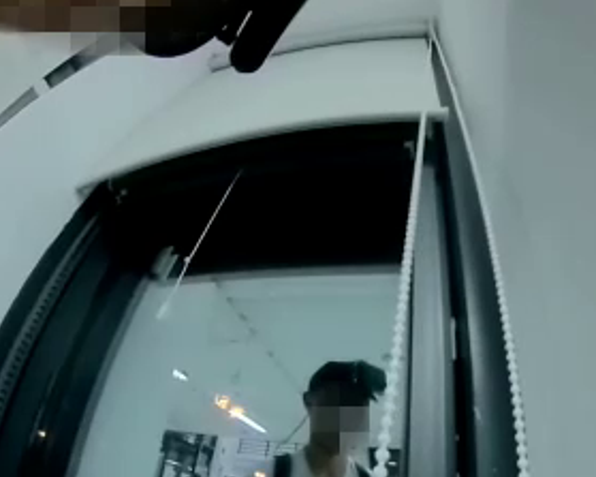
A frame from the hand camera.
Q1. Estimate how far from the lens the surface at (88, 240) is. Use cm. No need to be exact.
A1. Approximately 67 cm

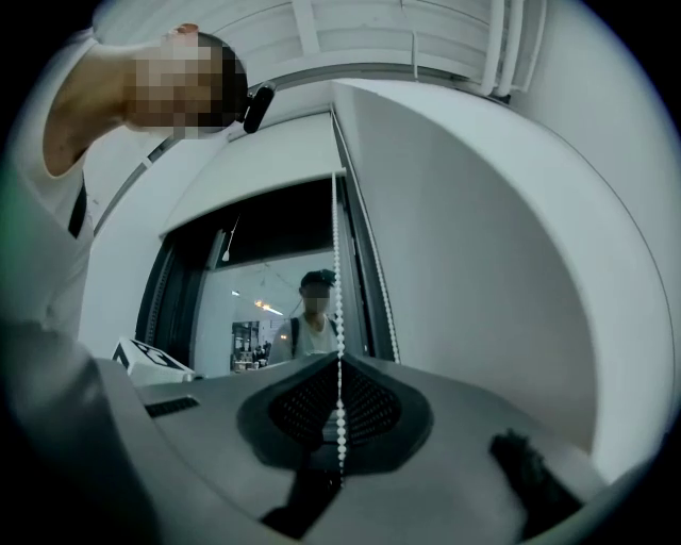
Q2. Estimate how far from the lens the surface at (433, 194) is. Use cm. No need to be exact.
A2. Approximately 8 cm

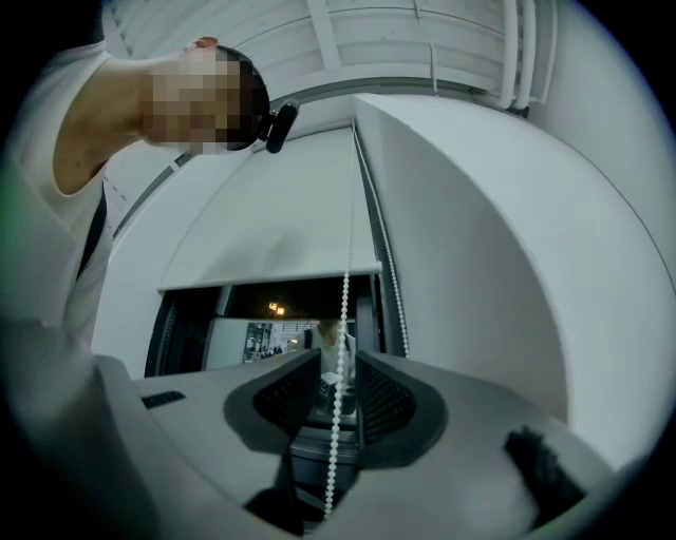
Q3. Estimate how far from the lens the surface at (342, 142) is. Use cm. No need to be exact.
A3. Approximately 66 cm

